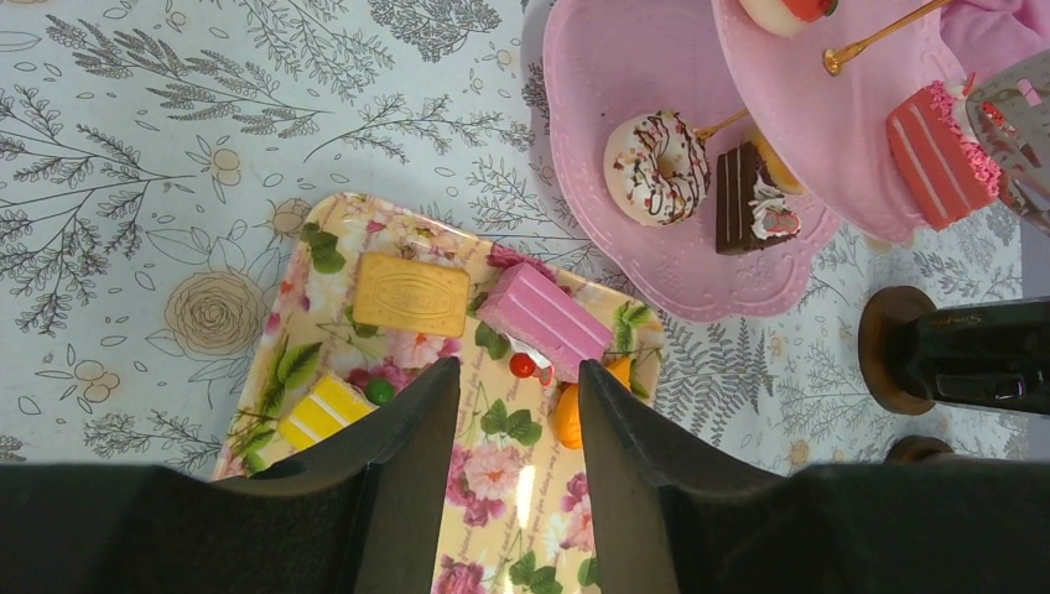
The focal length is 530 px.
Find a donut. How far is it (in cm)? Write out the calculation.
Location: (658, 176)
Edges: (642, 115), (669, 223)
Apparent span = √((669 − 642)² + (223 − 115)²) = 111 px
Physical span ≈ 6.4 cm
Distance from the camera = focal length × physical span / apparent span = 530 × 6.4 / 111 = 30.6 cm
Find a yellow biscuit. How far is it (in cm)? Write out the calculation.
Location: (410, 297)
Edges: (357, 286), (466, 303)
Apparent span = √((466 − 357)² + (303 − 286)²) = 110 px
Physical span ≈ 5.4 cm
Distance from the camera = focal length × physical span / apparent span = 530 × 5.4 / 110 = 26.0 cm
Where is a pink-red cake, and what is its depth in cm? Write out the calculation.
Location: (950, 170)
Edges: (922, 88), (964, 216)
Apparent span = √((964 − 922)² + (216 − 88)²) = 135 px
Physical span ≈ 6.9 cm
Distance from the camera = focal length × physical span / apparent span = 530 × 6.9 / 135 = 27.1 cm
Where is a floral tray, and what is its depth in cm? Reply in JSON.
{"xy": [515, 541], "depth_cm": 28.5}
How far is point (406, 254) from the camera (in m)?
0.28
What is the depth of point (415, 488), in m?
0.09
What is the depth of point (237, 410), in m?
0.22
